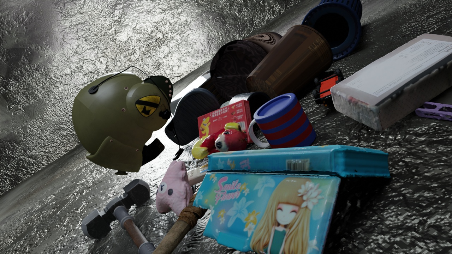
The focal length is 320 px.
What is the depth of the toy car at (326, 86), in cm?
58.2
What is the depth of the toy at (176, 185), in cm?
55.6
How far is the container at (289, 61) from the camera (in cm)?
73.6
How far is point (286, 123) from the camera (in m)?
0.503
